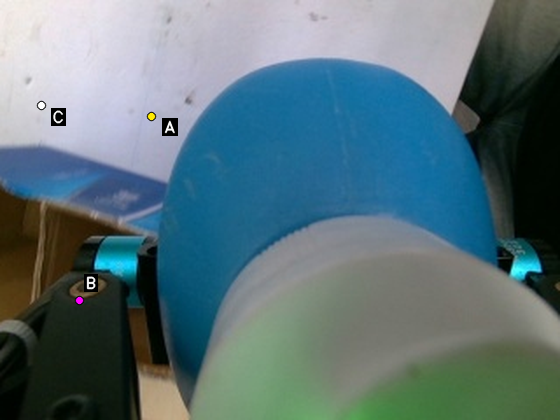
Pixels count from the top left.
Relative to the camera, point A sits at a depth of 368 mm.
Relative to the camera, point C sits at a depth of 361 mm.
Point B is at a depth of 82 mm.
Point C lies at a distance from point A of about 107 mm.
